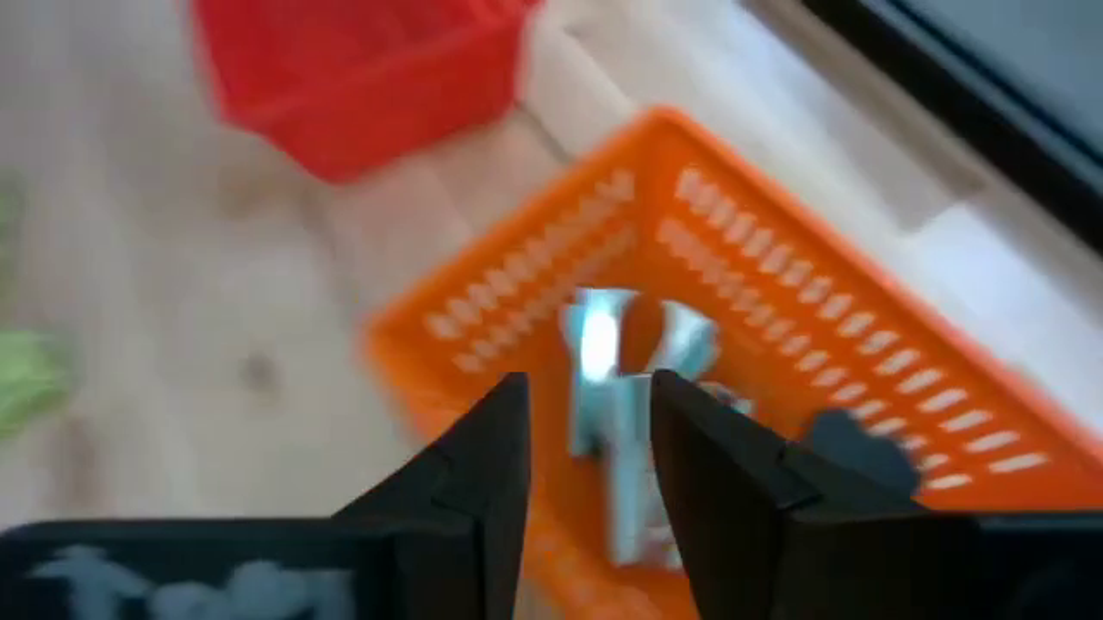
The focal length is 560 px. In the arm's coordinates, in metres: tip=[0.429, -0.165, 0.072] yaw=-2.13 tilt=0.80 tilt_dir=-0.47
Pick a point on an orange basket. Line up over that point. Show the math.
Orange basket: pixel (810, 328)
Going straight down, the gripper lands at: (605, 457)
Error right in the image ≈ 0.065 m
Error up in the image ≈ 0.038 m
Image right, in the arm's axes = (cos(yaw), sin(yaw)) = (cos(-2.13), sin(-2.13)) = (-0.531, -0.848)
Image up, in the arm's axes = (-sin(yaw), cos(yaw)) = (0.848, -0.531)
Move = error right * image right + error up * image up = 0.065 * (-0.531, -0.848) + 0.038 * (0.848, -0.531) = (-0.002, -0.075) m
New position = tip + move = (0.429, -0.165) + (-0.002, -0.075) = (0.427, -0.240) m
Distance to move = sqrt((-0.002)^2 + (-0.075)^2) = 0.075 m
Lined up to begin with (within 0.02 m)? 0.075 >= 0.02, so no
